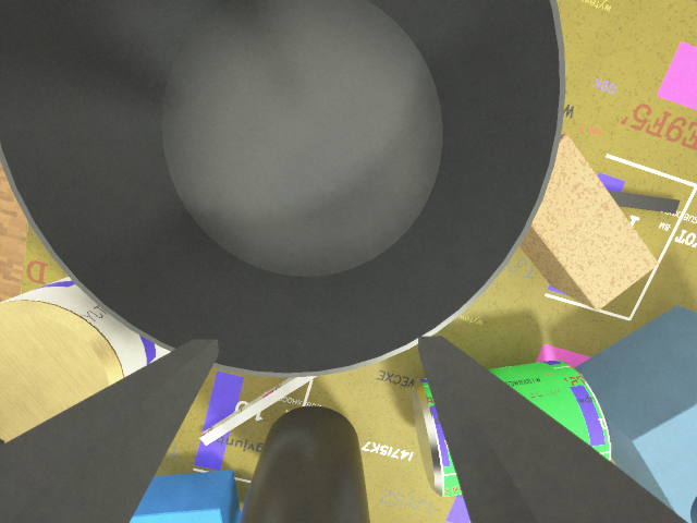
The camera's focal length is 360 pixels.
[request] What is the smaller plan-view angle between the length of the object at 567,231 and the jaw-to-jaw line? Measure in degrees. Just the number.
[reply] 49
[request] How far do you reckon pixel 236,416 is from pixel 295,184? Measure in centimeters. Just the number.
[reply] 18
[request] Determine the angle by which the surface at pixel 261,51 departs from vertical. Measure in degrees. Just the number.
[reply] 90
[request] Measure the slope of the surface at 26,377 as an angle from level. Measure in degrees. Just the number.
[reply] 0
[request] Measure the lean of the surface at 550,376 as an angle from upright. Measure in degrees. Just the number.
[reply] 9
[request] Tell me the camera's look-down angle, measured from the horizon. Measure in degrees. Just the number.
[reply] 77
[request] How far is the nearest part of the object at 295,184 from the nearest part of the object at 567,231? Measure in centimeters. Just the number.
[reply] 1
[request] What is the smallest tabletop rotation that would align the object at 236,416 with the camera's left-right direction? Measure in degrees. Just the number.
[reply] 34
